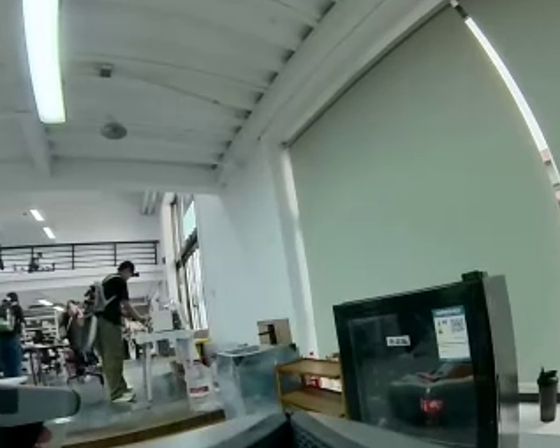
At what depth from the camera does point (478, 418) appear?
402 mm

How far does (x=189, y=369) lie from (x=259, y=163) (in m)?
2.349

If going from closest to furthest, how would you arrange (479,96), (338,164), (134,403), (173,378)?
(479,96)
(338,164)
(134,403)
(173,378)

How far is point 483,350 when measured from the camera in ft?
1.421

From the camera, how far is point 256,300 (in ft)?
8.775

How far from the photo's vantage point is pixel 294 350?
6.677ft

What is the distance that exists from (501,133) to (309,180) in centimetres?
155.7

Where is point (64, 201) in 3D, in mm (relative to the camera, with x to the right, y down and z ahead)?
(-4341, -640, 4700)

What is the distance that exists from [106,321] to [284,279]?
2.347 metres

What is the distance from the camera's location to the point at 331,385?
5.858 ft

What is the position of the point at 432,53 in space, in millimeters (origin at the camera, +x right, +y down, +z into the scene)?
(933, -1128, 1488)

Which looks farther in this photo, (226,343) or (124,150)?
(226,343)

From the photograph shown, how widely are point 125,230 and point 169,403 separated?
12.296 ft

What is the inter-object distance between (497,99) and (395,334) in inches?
55.36

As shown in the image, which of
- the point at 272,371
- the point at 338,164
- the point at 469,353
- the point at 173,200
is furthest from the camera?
the point at 173,200

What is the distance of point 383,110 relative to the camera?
181.4 centimetres

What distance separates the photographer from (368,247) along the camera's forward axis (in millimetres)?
1827

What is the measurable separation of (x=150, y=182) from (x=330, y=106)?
2.209m

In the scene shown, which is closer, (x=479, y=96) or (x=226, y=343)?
(x=479, y=96)

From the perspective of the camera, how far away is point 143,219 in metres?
5.350

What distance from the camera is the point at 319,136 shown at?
7.762ft

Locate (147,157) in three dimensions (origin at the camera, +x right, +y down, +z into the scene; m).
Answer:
(-1.573, -0.831, 3.080)
